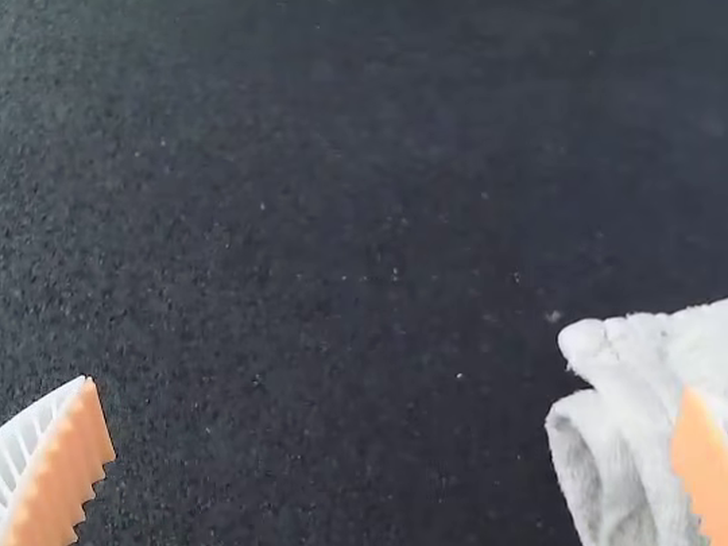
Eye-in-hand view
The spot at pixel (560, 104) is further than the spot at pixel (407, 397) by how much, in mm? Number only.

58

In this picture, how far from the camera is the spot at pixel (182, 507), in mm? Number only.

189

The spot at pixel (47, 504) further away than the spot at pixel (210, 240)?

No

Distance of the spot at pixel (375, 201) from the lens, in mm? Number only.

240

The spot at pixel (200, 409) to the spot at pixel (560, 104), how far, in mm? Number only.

169

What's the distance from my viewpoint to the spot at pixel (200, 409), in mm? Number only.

204

